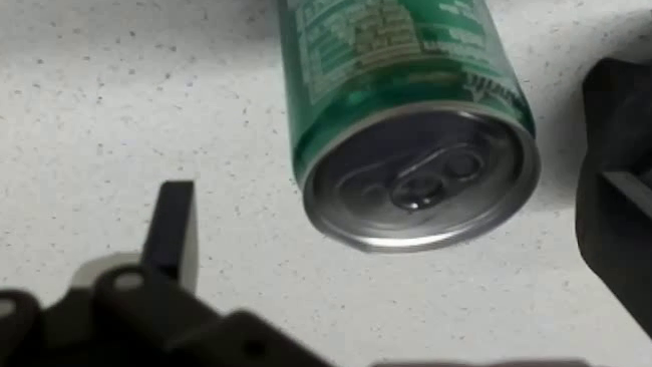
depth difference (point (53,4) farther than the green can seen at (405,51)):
8 centimeters
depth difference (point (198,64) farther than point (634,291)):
12 centimeters
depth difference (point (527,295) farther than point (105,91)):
14 centimeters
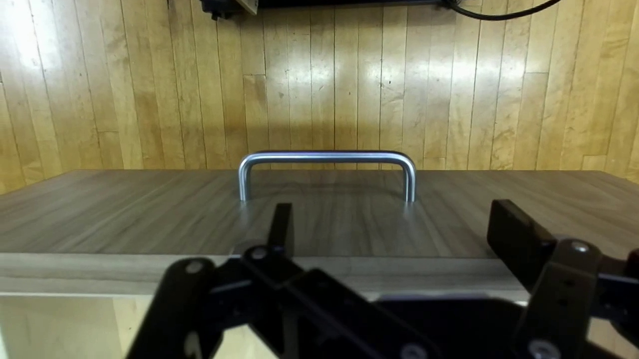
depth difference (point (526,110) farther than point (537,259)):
81 centimeters
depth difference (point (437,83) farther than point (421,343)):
86 centimeters
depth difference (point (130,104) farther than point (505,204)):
81 centimeters
